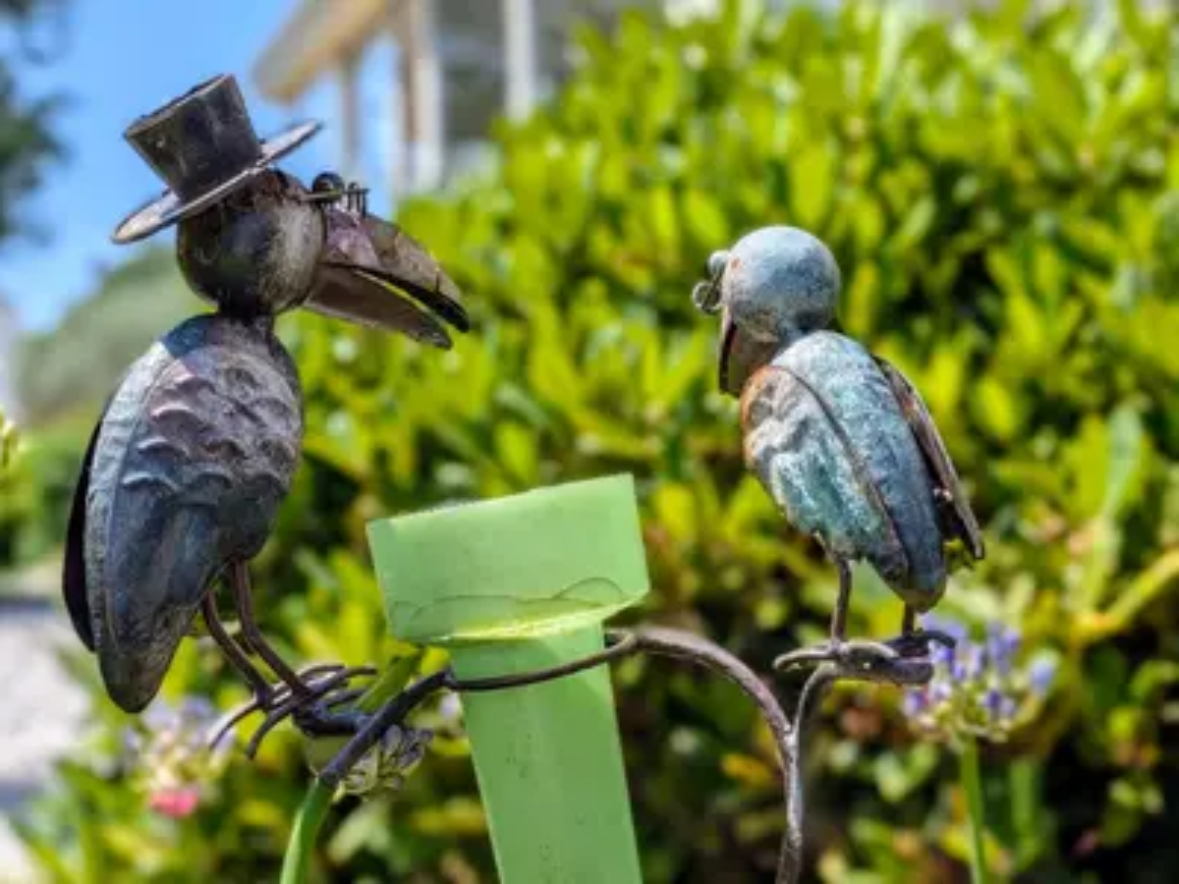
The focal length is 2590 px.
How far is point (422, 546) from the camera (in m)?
0.619
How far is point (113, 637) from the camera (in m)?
0.585
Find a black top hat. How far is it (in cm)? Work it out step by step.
Pixel: (201, 154)
Edges: (113, 237), (313, 122)
Apparent size = √((313 − 113)² + (237 − 122)²) = 231 px
True size ≈ 5.4 cm
Distance = focal length × true size ÷ apparent size = 2590 × 5.4 ÷ 231 = 60.5 cm
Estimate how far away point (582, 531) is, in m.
0.622
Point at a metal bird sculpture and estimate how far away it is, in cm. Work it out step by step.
Pixel: (222, 396)
Edges: (140, 708), (299, 125)
Apparent size = √((299 − 140)² + (708 − 125)²) = 604 px
True size ≈ 13.9 cm
Distance = focal length × true size ÷ apparent size = 2590 × 13.9 ÷ 604 = 59.6 cm
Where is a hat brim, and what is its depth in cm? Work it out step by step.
Pixel: (213, 195)
Edges: (110, 240), (316, 128)
Apparent size = √((316 − 110)² + (240 − 128)²) = 234 px
True size ≈ 5.5 cm
Distance = focal length × true size ÷ apparent size = 2590 × 5.5 ÷ 234 = 60.9 cm
